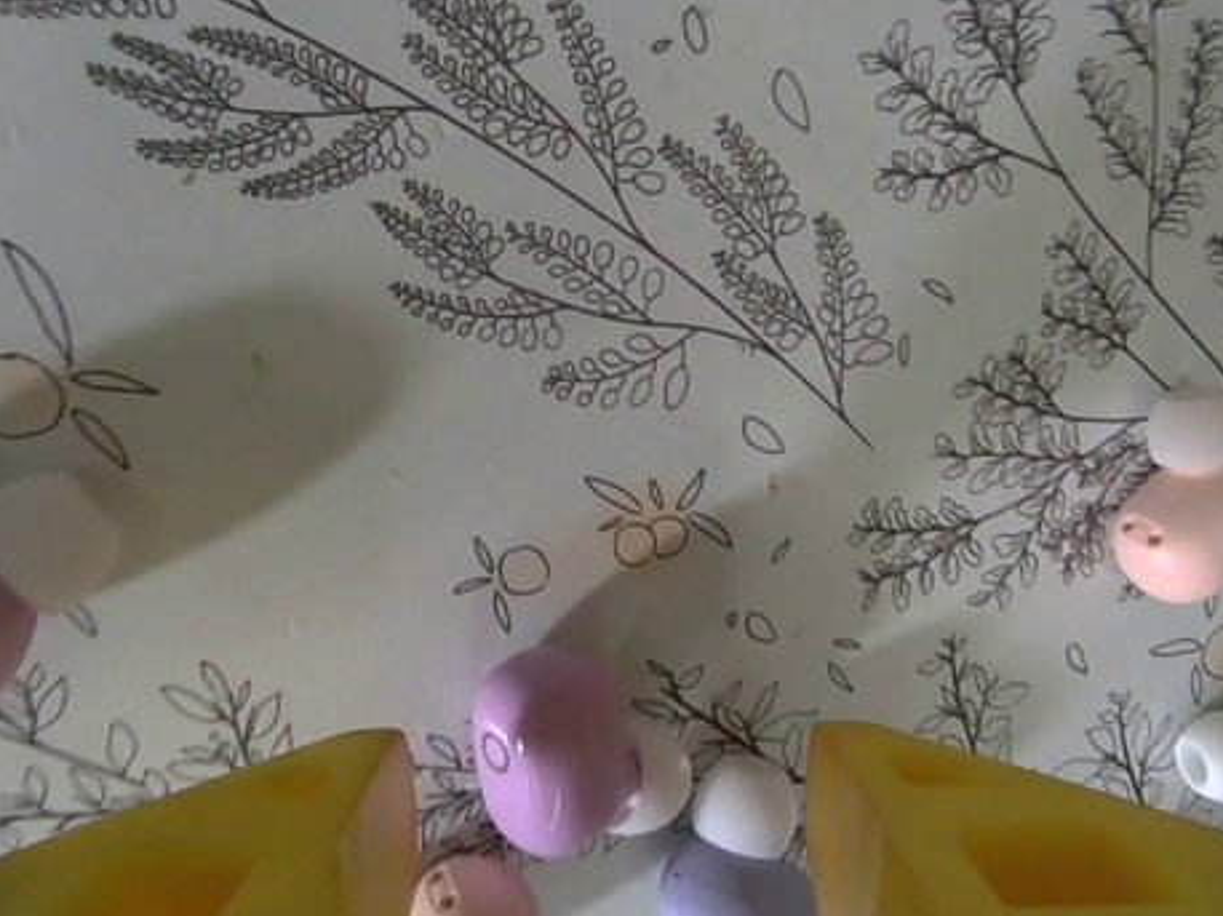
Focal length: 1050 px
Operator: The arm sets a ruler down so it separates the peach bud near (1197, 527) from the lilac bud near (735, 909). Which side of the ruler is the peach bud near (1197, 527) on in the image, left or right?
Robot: right
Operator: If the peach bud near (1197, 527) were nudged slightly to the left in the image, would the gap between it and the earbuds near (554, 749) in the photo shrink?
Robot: yes
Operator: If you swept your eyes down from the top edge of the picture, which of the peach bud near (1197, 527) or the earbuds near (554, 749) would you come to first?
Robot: the peach bud
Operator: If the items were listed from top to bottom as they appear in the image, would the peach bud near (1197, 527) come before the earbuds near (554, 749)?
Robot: yes
